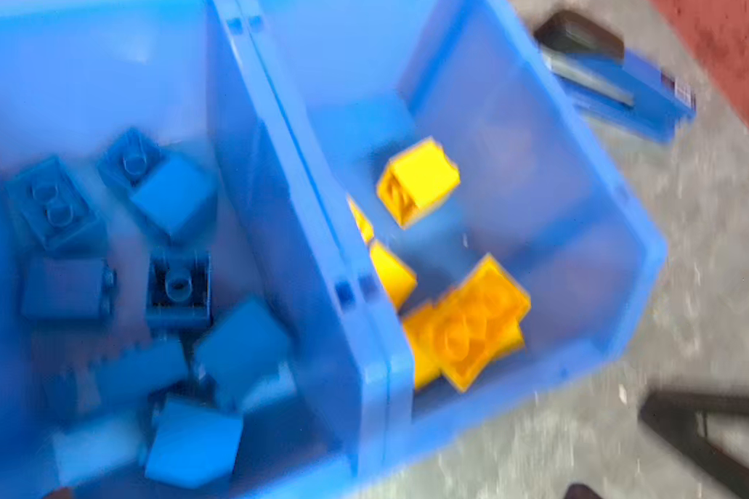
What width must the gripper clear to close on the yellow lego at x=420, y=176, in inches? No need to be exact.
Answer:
2
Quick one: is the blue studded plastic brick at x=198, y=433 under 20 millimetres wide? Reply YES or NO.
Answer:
NO
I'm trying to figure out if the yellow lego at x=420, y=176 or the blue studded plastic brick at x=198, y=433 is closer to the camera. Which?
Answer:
blue studded plastic brick
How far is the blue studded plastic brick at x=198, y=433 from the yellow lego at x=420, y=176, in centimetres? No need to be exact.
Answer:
19
